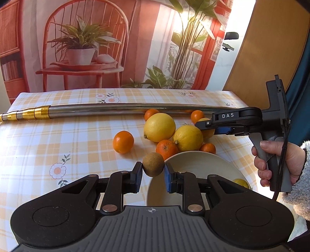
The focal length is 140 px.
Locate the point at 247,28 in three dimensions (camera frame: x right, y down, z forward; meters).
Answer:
(0.452, -0.487, 0.440)

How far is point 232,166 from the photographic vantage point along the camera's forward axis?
243 millimetres

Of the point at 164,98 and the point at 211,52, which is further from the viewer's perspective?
the point at 211,52

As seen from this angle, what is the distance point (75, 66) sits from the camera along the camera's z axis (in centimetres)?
57.8

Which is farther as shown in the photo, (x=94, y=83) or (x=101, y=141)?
(x=94, y=83)

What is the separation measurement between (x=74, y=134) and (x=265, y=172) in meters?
0.354

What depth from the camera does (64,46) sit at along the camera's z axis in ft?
1.598

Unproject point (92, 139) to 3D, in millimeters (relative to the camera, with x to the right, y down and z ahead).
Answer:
(-115, 16, 261)

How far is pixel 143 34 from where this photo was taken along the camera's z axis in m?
0.557

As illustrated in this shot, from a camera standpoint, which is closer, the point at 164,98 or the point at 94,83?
the point at 164,98

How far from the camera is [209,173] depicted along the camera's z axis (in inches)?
9.83

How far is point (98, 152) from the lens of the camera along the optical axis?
0.803 ft

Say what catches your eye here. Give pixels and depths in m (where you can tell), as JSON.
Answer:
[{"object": "yellow fruit", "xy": [241, 183]}, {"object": "brown kiwi", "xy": [153, 164], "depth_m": 0.144}, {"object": "long steel pole", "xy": [116, 110], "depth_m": 0.310}, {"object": "cream bowl", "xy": [194, 154], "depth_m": 0.252}]

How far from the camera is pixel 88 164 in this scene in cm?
22.1

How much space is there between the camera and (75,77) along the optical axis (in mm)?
615

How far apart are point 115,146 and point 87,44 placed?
554 millimetres

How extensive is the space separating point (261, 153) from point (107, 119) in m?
0.312

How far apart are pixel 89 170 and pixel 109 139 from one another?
7.6cm
